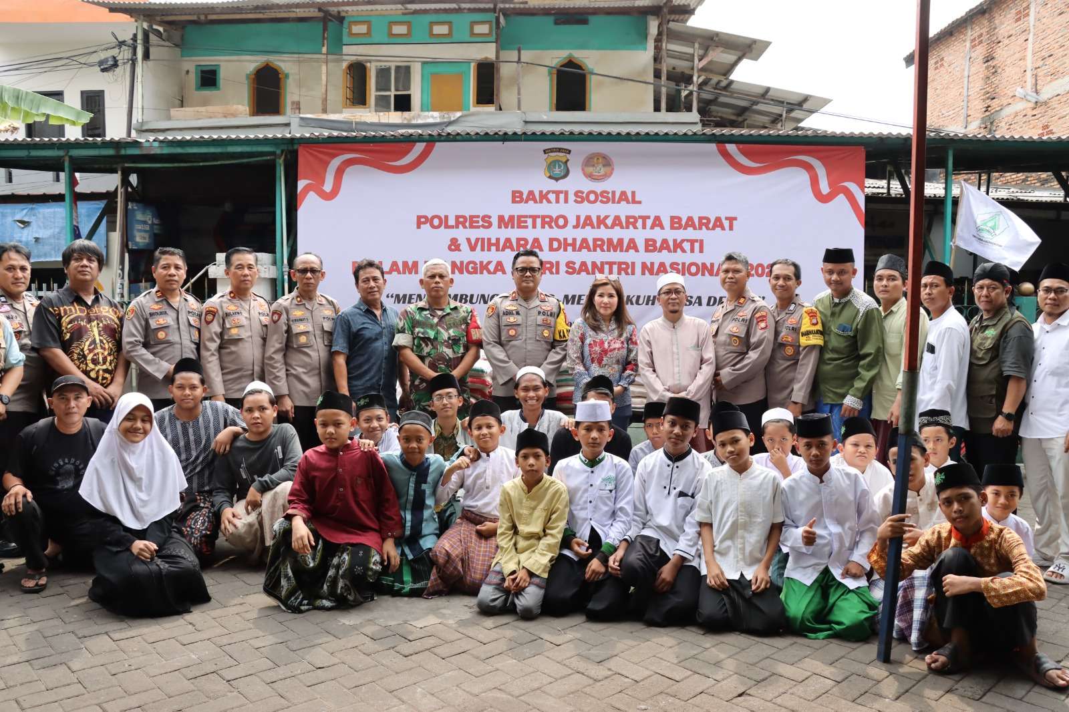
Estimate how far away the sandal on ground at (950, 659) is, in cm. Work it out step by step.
Edge pixels: (928, 660), (969, 660)
Physical span ≈ 17.3 cm
Span in pixels = 969 - 928 = 41 px
Focal length ≈ 810 px
Depth = focal length * physical span / span in pixels = 810 * 17.3 / 41 = 341.8 cm
